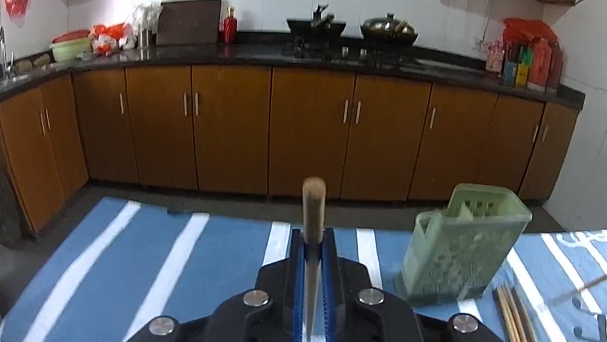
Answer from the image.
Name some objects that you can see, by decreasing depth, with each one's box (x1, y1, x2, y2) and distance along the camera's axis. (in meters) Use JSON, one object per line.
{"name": "red bottle", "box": [223, 6, 237, 44], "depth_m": 1.655}
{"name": "red plastic bag", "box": [502, 18, 558, 46], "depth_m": 1.613}
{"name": "red plastic bag", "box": [92, 23, 126, 41], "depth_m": 1.593}
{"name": "red bottle", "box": [527, 38, 551, 92], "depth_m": 1.499}
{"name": "black wok", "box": [361, 25, 418, 47], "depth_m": 1.479}
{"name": "red bottle", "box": [546, 43, 564, 94], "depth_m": 1.474}
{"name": "black wok", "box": [287, 18, 346, 40], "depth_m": 1.429}
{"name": "green plastic basket", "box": [396, 184, 532, 304], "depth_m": 0.301}

